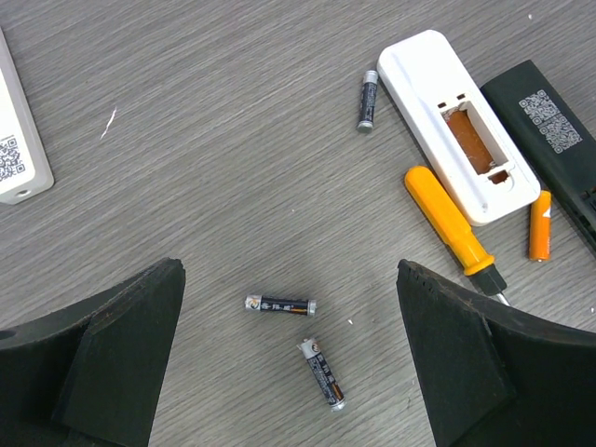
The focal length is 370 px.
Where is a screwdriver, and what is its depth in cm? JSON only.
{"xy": [443, 214], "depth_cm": 21.6}
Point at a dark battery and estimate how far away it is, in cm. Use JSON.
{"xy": [262, 303], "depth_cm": 21.8}
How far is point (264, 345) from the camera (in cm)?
22.0
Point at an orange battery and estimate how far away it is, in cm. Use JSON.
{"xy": [541, 207], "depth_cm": 22.0}
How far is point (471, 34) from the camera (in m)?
0.257
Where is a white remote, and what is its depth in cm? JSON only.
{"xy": [25, 172], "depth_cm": 22.9}
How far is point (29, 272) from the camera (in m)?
0.236
